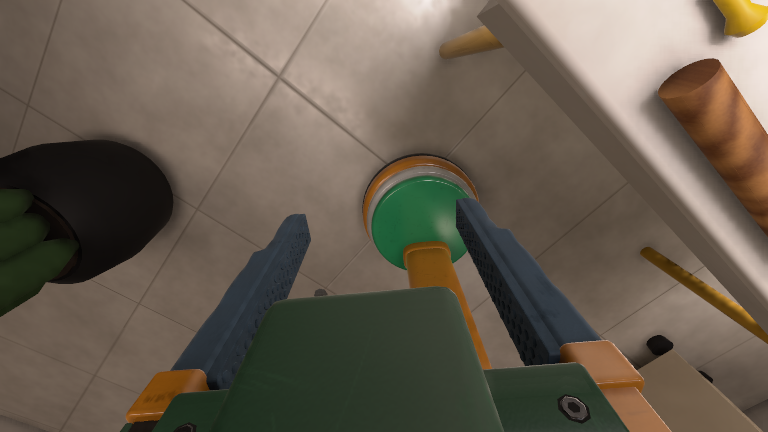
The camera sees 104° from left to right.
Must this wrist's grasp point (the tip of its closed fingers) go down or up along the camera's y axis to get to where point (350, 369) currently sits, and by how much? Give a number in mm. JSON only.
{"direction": "down", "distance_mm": 16}

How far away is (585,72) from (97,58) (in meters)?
1.329

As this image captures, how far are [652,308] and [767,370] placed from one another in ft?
2.883

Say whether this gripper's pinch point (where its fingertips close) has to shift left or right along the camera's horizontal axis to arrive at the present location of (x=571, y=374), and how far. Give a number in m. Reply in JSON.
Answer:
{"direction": "right", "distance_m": 0.036}

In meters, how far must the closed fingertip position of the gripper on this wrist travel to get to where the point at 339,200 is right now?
1.021

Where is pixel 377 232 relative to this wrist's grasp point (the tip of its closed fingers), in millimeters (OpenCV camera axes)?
(-20, 52, 839)

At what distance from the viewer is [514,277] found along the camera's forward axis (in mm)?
100

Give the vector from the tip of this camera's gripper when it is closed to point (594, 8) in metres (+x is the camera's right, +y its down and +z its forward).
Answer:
(0.192, -0.190, 0.109)

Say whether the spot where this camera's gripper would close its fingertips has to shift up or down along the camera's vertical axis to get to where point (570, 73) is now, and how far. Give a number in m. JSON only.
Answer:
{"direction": "up", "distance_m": 0.145}

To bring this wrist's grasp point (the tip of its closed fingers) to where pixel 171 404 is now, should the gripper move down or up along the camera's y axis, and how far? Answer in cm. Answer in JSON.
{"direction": "down", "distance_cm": 3.4}

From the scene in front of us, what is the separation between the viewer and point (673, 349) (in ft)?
5.034

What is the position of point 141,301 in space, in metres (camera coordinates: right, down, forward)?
(-1.086, 0.383, 1.372)

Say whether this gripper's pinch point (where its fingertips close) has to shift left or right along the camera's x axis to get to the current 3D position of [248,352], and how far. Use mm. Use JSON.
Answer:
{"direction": "left", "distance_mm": 17}

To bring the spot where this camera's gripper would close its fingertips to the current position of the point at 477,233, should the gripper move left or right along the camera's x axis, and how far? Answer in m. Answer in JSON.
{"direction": "right", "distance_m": 0.040}

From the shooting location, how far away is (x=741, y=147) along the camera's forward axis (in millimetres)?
291

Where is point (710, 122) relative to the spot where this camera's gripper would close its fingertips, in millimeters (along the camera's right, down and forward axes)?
(304, -89, 115)

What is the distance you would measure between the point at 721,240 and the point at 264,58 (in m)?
1.122

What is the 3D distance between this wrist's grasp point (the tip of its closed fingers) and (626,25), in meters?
0.310

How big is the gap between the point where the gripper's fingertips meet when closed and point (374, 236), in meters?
0.850

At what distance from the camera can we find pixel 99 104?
101.9cm
